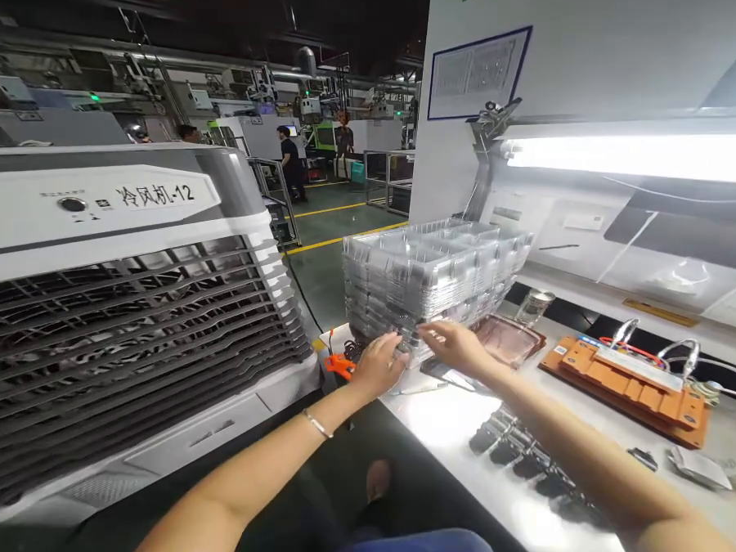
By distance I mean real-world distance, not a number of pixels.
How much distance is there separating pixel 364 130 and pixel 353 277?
6.53 meters

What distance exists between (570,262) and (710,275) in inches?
10.57

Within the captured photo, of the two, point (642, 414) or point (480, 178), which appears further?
point (480, 178)

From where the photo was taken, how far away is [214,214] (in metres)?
0.44

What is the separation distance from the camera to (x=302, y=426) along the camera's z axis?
1.144ft

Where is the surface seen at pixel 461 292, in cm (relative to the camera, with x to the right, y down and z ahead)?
(22.2, 5.1, 60.1)

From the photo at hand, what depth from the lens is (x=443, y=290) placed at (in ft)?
1.80

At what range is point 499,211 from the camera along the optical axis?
2.792 ft

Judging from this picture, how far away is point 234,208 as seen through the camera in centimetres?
44.6

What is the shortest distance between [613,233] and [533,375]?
0.58 meters

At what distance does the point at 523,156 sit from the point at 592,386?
2.684 feet

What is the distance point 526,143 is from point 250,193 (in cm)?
63.2

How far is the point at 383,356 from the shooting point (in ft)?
1.41

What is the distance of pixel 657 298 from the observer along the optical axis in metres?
0.66

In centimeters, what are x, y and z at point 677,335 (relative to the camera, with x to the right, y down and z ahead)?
(89.5, 22.8, 71.0)

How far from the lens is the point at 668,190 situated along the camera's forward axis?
0.56 metres

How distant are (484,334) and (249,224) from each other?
836mm

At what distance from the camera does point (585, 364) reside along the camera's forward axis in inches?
27.09

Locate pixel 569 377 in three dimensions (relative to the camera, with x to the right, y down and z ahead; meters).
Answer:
(0.567, 0.378, 0.705)
